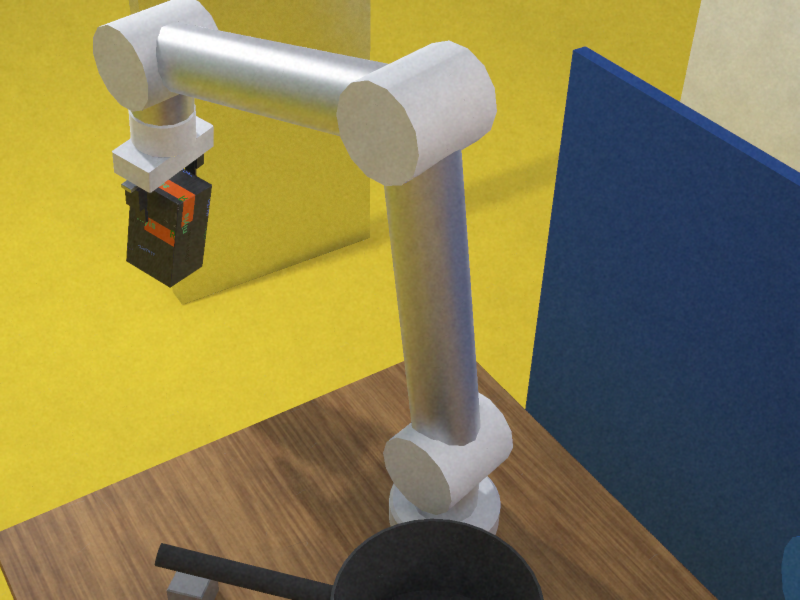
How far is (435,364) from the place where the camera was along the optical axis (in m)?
1.020

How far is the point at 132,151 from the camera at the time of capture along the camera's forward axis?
1204 millimetres

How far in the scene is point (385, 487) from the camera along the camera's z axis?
123.4cm

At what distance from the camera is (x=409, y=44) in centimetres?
399.6

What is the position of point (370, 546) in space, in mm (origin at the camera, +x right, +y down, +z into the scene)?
(-29, 243, 1039)

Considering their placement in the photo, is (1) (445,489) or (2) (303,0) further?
(2) (303,0)

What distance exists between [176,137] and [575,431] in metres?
0.734

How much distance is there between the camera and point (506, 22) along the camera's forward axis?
4.163 metres

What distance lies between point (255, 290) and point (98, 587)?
1744 mm

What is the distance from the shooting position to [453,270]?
969 millimetres

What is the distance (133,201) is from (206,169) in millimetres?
1370

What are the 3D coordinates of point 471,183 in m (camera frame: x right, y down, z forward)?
(0.221, -0.360, 3.257)

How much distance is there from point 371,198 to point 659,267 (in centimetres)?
197.3

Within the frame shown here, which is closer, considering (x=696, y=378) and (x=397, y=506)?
(x=397, y=506)

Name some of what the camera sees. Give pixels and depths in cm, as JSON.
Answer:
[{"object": "cube", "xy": [191, 588], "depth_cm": 107.5}]

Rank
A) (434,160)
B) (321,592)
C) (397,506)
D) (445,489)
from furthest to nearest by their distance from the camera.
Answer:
1. (397,506)
2. (445,489)
3. (321,592)
4. (434,160)

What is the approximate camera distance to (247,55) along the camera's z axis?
1.005 meters

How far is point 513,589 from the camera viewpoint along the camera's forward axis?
1.051 meters
